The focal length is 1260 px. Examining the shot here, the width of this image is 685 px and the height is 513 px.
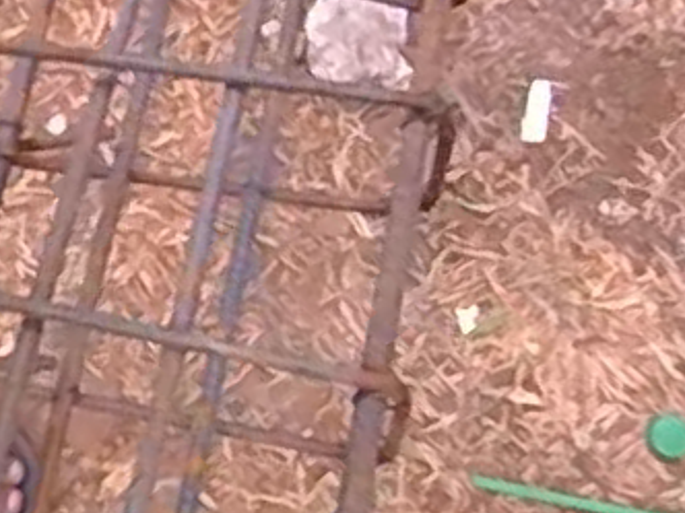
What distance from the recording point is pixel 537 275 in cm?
86.7

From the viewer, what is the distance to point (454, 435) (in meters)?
0.830

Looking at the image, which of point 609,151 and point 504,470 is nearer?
point 504,470

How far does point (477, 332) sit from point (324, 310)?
10.3cm

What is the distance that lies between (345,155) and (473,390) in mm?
190

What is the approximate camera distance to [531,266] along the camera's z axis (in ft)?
2.857

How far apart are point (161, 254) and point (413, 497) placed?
0.236 metres

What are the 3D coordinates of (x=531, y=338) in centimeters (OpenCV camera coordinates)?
(12.6, 5.5, 85.3)

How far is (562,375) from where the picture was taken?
84.5 cm

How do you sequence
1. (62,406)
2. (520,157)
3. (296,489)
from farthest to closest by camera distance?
1. (520,157)
2. (296,489)
3. (62,406)

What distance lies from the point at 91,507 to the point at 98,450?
0.038 meters

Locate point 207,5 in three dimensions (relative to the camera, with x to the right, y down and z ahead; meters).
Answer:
(-0.099, -0.184, 0.930)

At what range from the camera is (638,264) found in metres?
0.876

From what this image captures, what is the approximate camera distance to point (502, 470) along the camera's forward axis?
82.1cm

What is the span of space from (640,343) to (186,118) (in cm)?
35.1

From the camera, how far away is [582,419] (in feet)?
2.738

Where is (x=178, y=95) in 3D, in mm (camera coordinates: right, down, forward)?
(-119, -117, 918)

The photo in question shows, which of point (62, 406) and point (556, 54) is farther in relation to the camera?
point (556, 54)

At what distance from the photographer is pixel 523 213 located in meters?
0.886

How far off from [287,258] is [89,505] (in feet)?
0.703

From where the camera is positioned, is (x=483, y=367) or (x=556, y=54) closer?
(x=483, y=367)

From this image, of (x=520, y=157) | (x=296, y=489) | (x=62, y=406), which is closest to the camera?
(x=62, y=406)

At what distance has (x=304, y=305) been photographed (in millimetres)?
855
